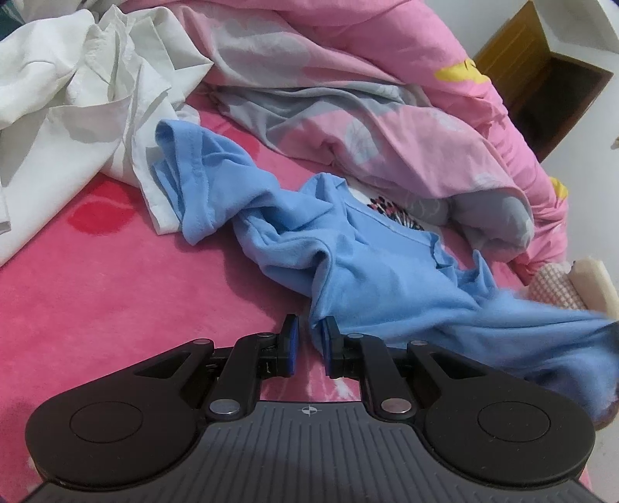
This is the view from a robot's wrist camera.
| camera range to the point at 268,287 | 18.4 centimeters. |
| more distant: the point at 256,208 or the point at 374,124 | The point at 374,124. |
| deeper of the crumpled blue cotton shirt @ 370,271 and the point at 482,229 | The point at 482,229. |
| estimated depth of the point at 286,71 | 26.6 centimeters. |
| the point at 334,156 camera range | 31.8 centimeters. |
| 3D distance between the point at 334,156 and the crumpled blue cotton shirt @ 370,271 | 20.6 centimeters. |
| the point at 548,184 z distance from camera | 51.4 centimeters. |
